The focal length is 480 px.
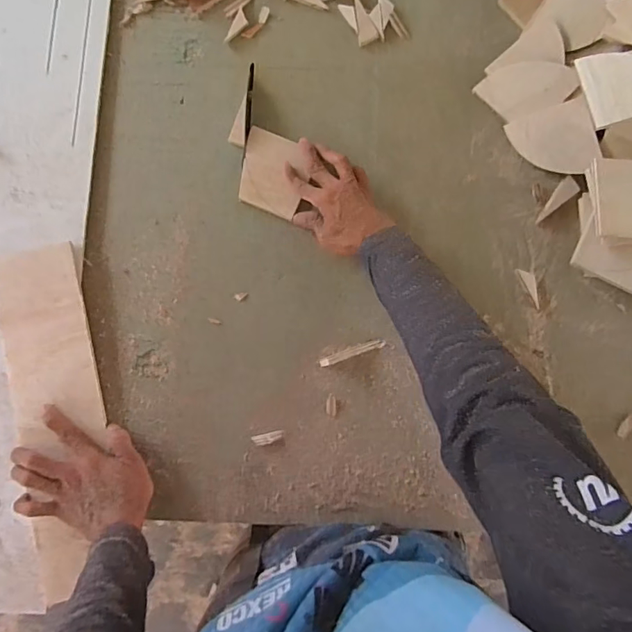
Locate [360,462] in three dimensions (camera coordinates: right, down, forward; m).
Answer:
(0.054, 0.177, 0.603)

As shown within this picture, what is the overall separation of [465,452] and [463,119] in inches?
17.91

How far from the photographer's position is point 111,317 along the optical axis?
606 millimetres

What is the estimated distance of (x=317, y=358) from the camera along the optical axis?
0.614 meters

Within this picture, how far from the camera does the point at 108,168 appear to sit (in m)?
0.616

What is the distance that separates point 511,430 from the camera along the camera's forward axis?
13.76 inches

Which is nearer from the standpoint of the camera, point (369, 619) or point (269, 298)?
point (369, 619)

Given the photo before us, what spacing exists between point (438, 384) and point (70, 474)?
0.423 meters

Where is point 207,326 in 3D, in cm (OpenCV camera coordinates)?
(-14.0, 1.0, 61.3)

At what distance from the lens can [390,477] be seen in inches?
23.61

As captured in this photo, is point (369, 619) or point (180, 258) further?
point (180, 258)

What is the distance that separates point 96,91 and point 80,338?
1.087 ft

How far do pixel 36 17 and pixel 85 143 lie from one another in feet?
0.615

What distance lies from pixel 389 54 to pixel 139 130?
1.177ft

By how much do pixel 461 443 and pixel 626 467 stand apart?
13.96 inches

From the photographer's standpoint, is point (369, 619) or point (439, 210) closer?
point (369, 619)

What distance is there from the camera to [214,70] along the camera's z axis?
0.622 metres

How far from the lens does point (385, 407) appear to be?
0.608 meters

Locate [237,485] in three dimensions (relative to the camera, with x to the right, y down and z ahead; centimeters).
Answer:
(-9.7, 20.2, 60.0)

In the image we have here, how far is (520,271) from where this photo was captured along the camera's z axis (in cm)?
61.3

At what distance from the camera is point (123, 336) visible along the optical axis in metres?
0.607
